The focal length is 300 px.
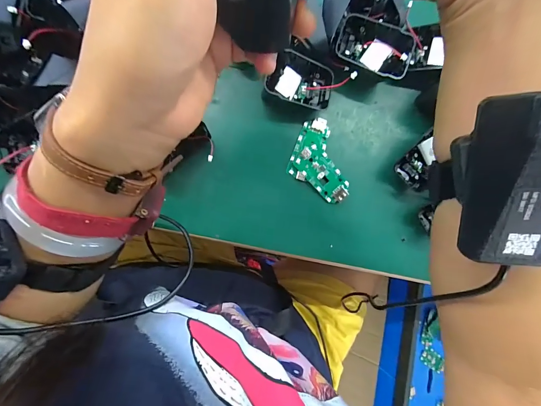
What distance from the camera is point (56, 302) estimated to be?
0.20 m

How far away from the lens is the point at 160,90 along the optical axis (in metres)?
0.11

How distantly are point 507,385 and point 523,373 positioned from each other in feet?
0.03

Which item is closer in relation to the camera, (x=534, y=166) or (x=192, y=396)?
(x=534, y=166)

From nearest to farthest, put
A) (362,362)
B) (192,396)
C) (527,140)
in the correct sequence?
(527,140) < (192,396) < (362,362)

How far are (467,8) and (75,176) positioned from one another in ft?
0.62

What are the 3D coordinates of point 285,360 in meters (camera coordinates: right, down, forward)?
(0.012, 0.130, 0.242)

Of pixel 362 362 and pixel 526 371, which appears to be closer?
pixel 526 371

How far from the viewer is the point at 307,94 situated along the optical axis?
301mm

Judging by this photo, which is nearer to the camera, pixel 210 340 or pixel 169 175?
pixel 210 340

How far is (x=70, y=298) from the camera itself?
20.4cm

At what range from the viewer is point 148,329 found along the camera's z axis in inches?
6.46

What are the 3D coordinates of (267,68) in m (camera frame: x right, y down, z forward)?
(-0.002, -0.069, 0.154)

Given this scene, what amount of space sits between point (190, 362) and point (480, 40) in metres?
0.21

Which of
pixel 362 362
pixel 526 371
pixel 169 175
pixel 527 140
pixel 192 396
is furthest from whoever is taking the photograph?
pixel 362 362

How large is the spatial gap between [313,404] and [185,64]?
203mm

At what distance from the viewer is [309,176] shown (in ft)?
0.99

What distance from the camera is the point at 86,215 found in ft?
0.49

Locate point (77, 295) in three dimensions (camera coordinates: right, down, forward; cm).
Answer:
(-13.8, 6.6, 20.9)

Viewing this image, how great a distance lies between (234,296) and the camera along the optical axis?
0.34 meters

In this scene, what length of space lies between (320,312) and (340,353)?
70 mm

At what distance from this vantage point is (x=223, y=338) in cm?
17.6

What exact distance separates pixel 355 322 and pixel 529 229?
1.339ft
